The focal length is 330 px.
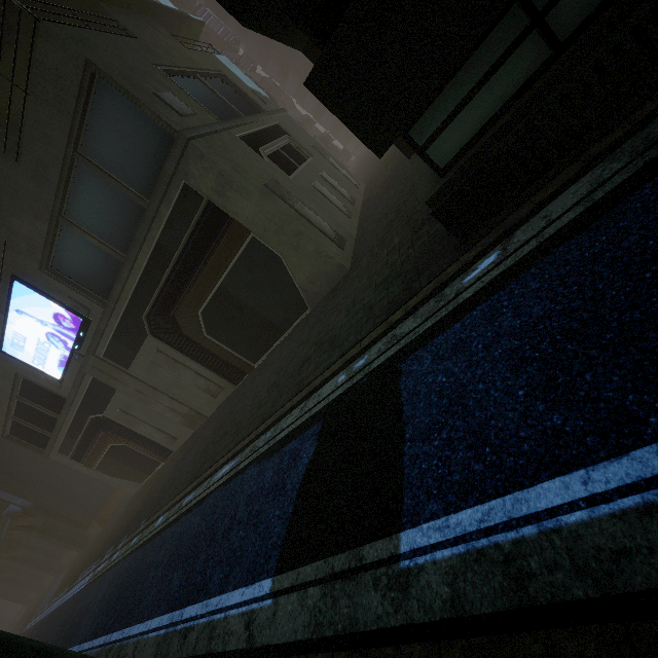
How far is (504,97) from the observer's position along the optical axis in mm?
4742

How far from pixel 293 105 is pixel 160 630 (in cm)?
4892

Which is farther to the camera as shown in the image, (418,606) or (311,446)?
(311,446)

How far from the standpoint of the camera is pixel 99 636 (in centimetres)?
977

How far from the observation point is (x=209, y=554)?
22.3ft

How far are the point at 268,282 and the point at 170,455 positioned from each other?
14.4 meters

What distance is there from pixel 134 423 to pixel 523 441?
2018 centimetres

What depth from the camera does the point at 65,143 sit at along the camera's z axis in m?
9.88

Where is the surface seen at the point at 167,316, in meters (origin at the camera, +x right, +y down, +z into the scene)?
(-6.61, -0.52, 13.42)

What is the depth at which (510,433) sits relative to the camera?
9.74ft

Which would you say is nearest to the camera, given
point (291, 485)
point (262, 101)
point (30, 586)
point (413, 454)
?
point (413, 454)

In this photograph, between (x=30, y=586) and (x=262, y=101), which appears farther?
(x=30, y=586)

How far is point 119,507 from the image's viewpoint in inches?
1040

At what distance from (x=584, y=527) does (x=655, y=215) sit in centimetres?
289

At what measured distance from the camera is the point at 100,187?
1077 cm

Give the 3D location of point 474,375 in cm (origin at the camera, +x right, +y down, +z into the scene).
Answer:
(165, 53, 374)

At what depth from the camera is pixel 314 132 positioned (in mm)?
41219

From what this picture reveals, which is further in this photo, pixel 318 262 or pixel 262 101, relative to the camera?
pixel 262 101

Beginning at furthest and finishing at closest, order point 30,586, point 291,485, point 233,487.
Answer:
point 30,586 → point 233,487 → point 291,485

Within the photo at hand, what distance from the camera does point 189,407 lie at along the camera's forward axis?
54.7 ft

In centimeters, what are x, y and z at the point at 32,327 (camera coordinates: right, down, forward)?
(-1309, -7, 1452)

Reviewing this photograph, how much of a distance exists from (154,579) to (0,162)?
13434 mm

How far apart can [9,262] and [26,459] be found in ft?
73.0
